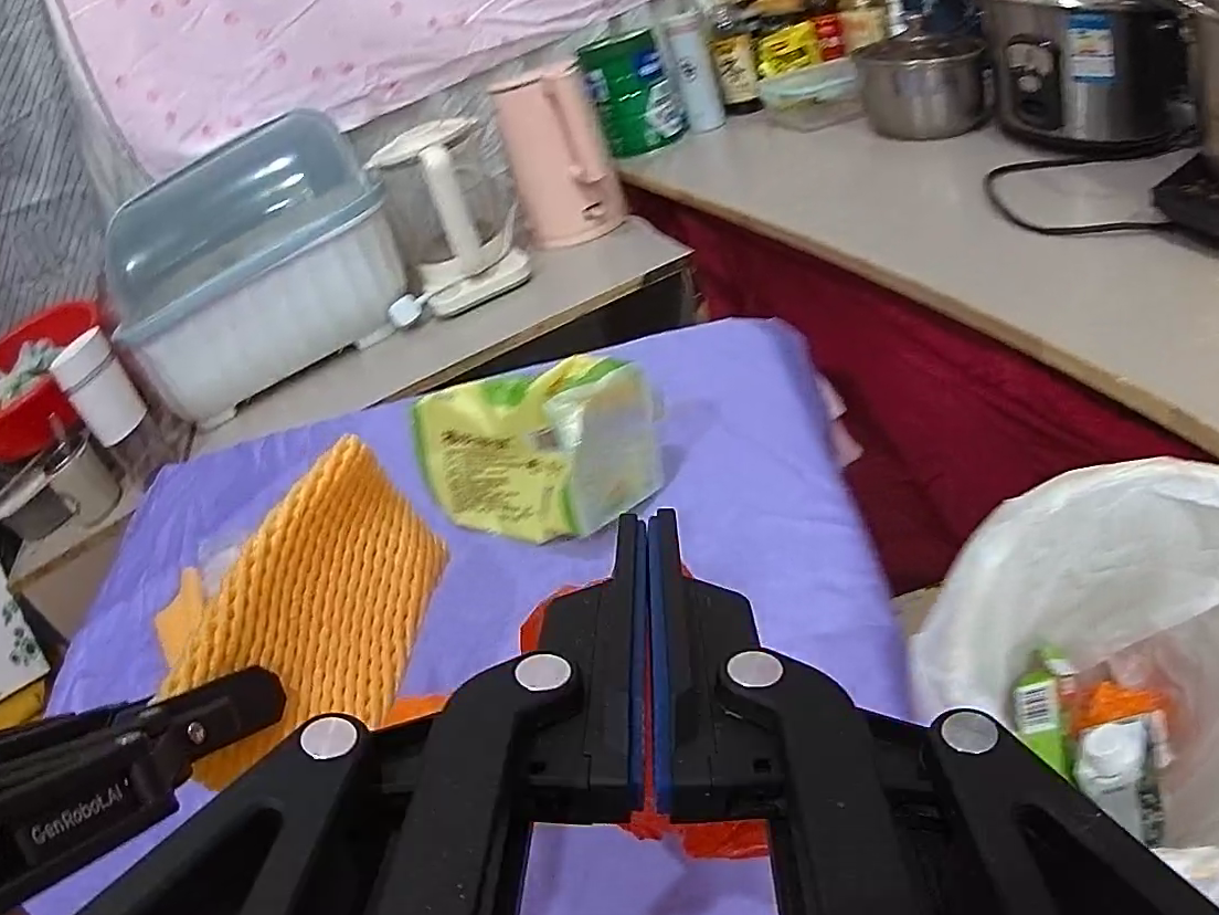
The real width of the yellow-green snack bag at 548,454 is roughly 4.0 in.
Taking depth into account, the yellow-green snack bag at 548,454 and the white bag at 1186,569 are 16.8 in apart.
The estimated depth of the yellow-green snack bag at 548,454 from the camera is 17.1 in.
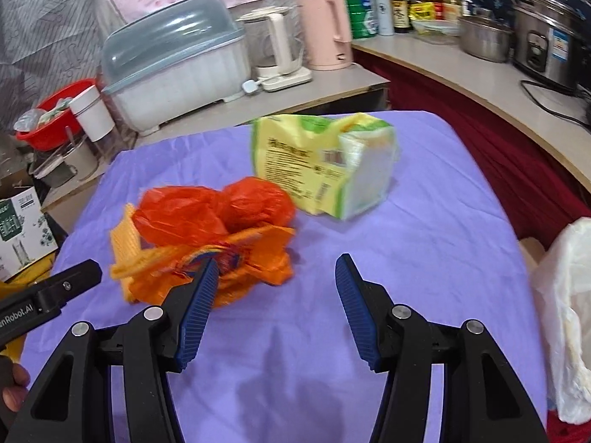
The estimated depth of the yellow-green snack bag from the camera is 10.9 in.
